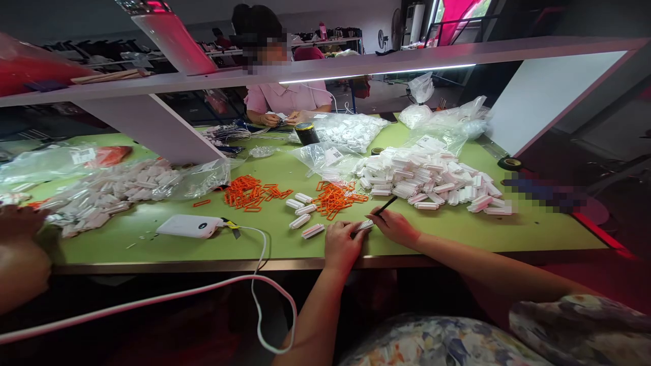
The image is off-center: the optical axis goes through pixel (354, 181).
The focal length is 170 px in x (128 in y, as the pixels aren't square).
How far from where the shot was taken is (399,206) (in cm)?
45.0

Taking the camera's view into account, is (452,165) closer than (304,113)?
Yes

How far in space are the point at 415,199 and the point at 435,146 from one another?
0.329 metres

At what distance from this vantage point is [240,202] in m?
0.512

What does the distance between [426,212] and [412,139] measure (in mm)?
407

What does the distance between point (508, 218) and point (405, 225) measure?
0.888 ft

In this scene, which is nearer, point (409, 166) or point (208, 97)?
point (409, 166)

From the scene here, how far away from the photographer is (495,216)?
406 millimetres

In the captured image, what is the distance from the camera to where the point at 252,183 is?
0.563 meters

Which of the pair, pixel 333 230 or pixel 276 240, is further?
pixel 276 240

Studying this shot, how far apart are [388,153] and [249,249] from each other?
0.524 m

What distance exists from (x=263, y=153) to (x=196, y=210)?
0.338 meters

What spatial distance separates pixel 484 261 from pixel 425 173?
278mm

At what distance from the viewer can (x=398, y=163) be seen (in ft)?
1.531

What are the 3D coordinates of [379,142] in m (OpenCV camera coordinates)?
(0.107, -0.219, 0.696)

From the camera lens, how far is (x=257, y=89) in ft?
3.085

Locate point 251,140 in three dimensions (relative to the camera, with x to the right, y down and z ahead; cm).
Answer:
(-51.3, -27.7, 82.8)

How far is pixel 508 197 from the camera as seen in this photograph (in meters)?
0.452

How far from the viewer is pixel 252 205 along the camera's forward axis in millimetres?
498

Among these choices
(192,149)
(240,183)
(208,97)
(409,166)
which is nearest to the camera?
(409,166)

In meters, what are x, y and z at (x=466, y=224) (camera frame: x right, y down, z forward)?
(0.268, 0.134, 0.395)

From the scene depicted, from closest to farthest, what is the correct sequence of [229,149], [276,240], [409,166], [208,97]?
[276,240], [409,166], [229,149], [208,97]

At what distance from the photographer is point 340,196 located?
48.3cm
